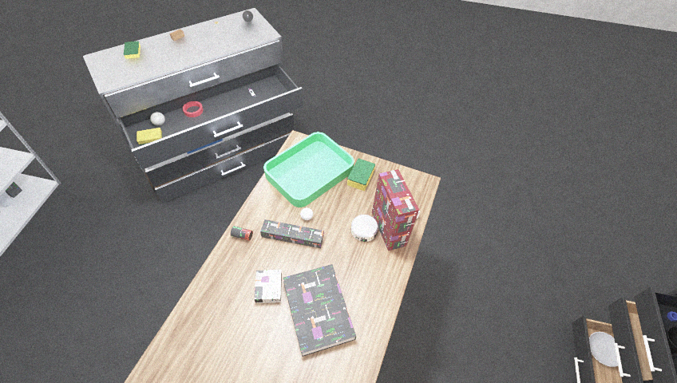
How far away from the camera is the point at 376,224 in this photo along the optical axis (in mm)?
1266

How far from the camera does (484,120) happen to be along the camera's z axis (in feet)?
9.105

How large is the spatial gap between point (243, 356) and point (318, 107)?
2.018 meters

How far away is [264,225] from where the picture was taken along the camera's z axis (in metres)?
1.249

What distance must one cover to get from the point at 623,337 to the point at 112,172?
2.689 metres

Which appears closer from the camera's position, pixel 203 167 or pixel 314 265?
pixel 314 265

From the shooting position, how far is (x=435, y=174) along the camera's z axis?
8.104ft

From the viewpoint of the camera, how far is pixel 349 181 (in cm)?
137.6

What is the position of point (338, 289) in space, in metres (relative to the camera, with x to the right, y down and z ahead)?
(-0.001, 0.278, 1.137)

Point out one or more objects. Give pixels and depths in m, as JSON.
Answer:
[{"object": "tray", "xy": [308, 169], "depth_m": 1.430}, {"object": "box", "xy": [268, 286], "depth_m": 1.137}, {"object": "battery", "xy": [241, 233], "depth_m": 1.234}]

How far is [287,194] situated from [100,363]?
123.7 centimetres

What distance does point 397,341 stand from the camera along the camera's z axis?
73.44 inches

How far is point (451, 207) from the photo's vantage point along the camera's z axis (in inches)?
91.68

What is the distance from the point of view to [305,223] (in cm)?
130.1

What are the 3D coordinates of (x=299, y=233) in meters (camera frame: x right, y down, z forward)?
(-0.119, 0.129, 1.237)

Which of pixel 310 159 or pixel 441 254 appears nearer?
pixel 310 159

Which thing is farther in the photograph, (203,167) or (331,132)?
(331,132)

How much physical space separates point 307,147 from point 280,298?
1.953 feet
